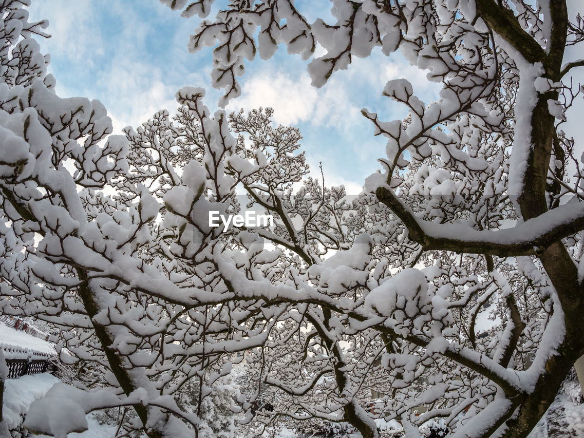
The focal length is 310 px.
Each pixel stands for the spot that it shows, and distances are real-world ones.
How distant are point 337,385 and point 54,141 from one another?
458 centimetres

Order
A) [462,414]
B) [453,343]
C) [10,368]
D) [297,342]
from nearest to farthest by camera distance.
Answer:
[453,343] < [297,342] < [10,368] < [462,414]

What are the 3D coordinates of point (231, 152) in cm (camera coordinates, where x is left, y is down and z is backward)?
(37, -41, -191)

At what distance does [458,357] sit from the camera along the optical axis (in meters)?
2.70

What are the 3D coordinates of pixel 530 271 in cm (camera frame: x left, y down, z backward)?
(-278, 62, -367)

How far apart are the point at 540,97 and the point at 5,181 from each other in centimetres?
324

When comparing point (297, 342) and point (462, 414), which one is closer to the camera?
point (297, 342)

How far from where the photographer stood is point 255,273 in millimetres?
2355

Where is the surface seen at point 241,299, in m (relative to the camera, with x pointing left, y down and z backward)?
(0.33, 0.52, -2.02)

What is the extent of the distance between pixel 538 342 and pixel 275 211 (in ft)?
17.4

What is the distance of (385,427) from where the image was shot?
43.2 ft

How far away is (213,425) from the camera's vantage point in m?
13.2

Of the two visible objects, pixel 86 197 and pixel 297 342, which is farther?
pixel 297 342

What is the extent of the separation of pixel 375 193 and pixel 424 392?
3236 millimetres

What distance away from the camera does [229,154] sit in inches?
80.3

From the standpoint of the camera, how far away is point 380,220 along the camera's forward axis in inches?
233

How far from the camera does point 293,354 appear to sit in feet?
23.4

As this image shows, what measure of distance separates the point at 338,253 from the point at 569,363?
196 cm

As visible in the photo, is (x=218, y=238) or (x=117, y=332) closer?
(x=218, y=238)

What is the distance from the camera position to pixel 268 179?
219 inches

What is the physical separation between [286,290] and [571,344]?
2253 mm

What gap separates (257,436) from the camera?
19.3ft

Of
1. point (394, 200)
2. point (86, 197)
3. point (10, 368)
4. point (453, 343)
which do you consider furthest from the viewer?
point (10, 368)
